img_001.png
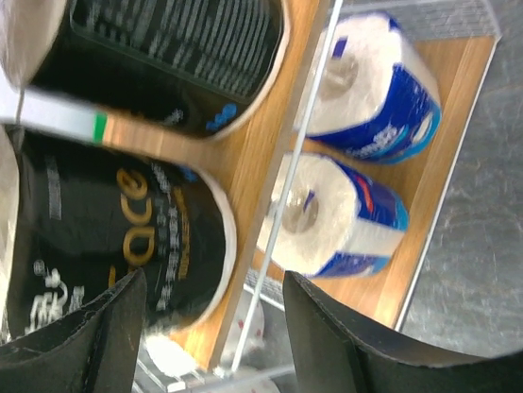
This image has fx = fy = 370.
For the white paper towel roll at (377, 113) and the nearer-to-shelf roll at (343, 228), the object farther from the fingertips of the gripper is the white paper towel roll.
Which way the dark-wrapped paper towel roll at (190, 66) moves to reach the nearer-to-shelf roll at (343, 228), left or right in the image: right.
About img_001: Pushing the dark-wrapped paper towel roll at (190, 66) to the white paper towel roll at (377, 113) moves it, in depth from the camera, farther
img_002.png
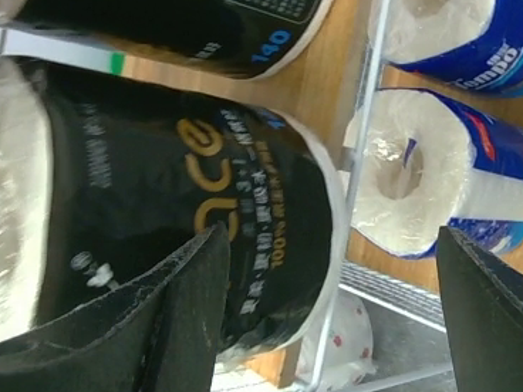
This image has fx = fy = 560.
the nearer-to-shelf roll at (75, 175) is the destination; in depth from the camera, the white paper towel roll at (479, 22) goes closer
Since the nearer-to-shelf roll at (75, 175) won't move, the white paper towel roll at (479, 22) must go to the left in the image to meet it.
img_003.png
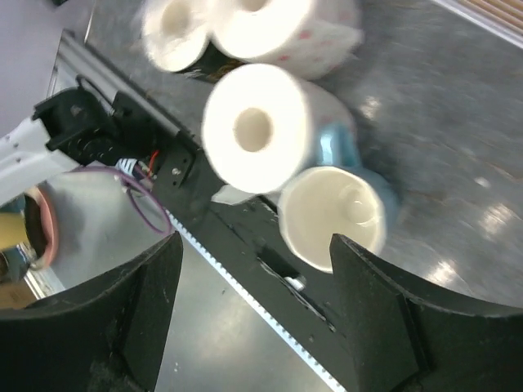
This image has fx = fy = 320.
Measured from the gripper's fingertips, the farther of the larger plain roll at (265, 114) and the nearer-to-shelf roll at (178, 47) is the nearer-to-shelf roll.
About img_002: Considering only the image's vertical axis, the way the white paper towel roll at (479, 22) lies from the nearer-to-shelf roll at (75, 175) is up.
